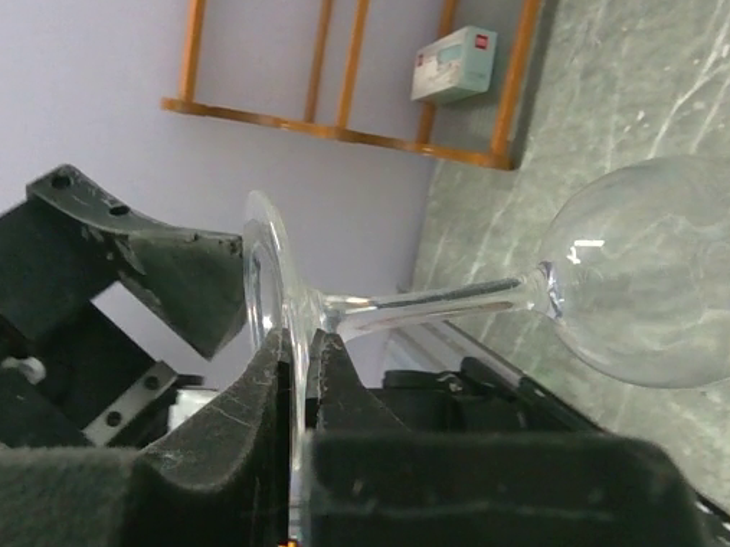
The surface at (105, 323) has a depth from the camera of 9.6 inches.
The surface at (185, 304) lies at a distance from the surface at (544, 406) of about 13.6 inches.
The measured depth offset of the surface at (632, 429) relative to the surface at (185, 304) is 7.4 inches.
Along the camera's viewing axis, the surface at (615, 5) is 18.4 inches out.
